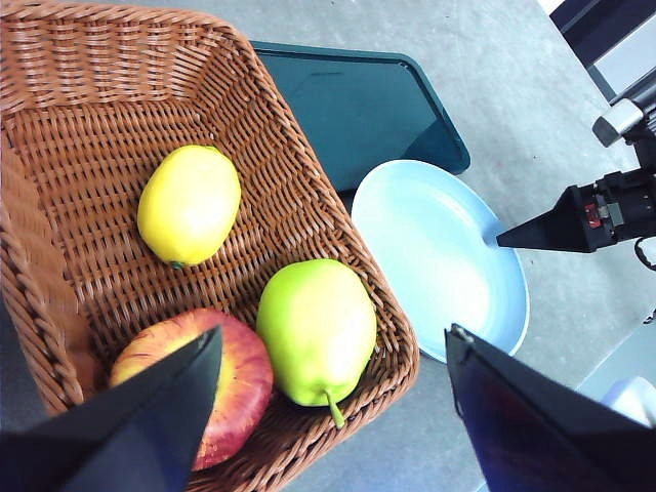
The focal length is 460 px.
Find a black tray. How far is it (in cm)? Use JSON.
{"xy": [350, 103], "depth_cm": 46.9}
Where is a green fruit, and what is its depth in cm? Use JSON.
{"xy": [317, 329], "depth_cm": 24.4}
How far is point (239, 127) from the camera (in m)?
0.344
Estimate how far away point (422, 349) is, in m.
0.364
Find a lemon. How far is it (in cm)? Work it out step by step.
Position in the image: (188, 203)
Opposite edges: (158, 256), (222, 154)
Span in pixels = √((222 - 158)² + (256 - 154)²) = 120 px
True span ≈ 7.2 cm
Depth = focal length × true span / span in pixels = 460 × 7.2 / 120 = 27.6 cm
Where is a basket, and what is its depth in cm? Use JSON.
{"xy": [62, 123], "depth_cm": 30.1}
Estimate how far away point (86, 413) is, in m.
0.066
